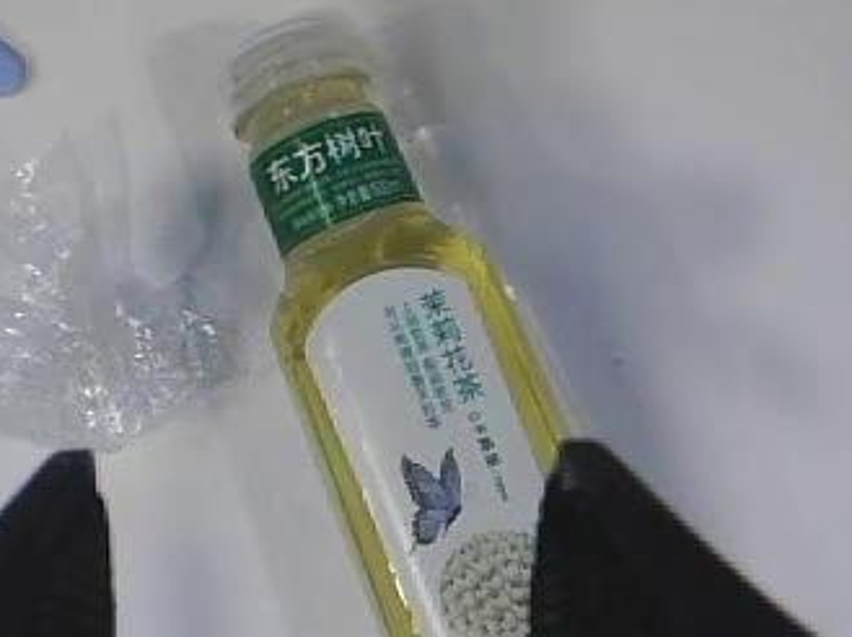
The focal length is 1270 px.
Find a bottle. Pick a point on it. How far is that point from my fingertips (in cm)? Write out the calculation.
Where the fingertips would meet: at (314, 483), depth ≈ 12.1 cm
Bottle: at (420, 387), depth ≈ 30.1 cm
Ahead = object depth − fingertip depth = 30.1 − 12.1 = 18.0 cm
Right of the fingertips ≈ 2.4 cm
Down from the fingertips ≈ 1.5 cm
Total distance = √(ahead² + right² + down²) = √(18.0² + 2.4² + 1.5²) = 18.2 cm
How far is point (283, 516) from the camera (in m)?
0.359
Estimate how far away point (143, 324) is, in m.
0.373
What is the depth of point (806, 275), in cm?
36.0
